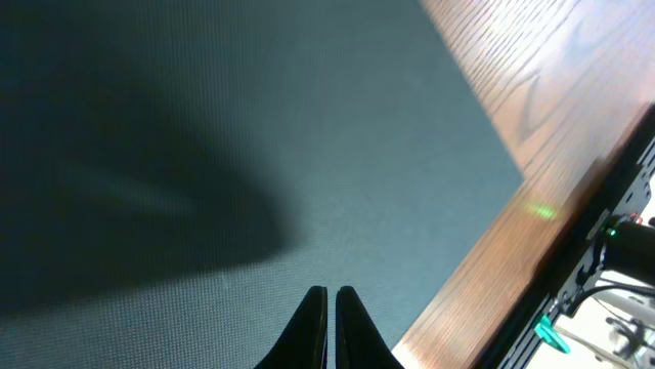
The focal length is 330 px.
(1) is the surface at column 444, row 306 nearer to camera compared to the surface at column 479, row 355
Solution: yes
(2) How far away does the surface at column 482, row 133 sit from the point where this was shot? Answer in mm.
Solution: 280 mm
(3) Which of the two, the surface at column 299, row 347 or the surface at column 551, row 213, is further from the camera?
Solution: the surface at column 551, row 213
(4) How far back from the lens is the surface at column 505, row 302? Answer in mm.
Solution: 365 mm
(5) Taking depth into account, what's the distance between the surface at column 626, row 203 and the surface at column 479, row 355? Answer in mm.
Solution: 251 mm
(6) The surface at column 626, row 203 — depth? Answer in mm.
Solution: 390 mm
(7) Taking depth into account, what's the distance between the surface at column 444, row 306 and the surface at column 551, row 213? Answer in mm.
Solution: 168 mm
